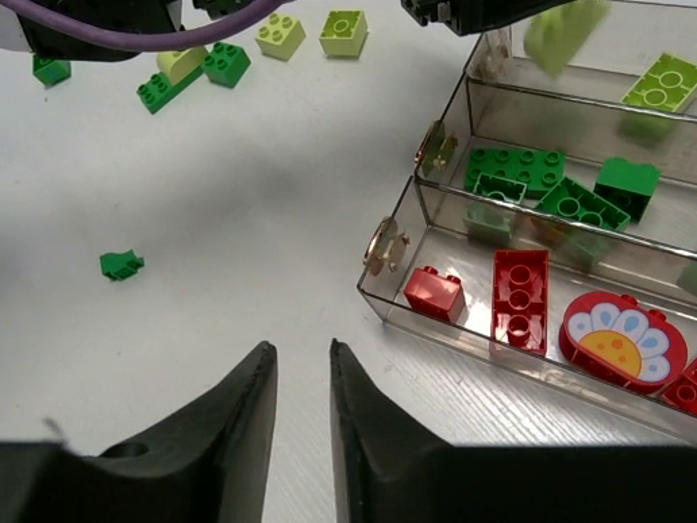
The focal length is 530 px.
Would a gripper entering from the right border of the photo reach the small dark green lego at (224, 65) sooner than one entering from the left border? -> no
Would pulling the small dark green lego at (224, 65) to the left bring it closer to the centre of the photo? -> no
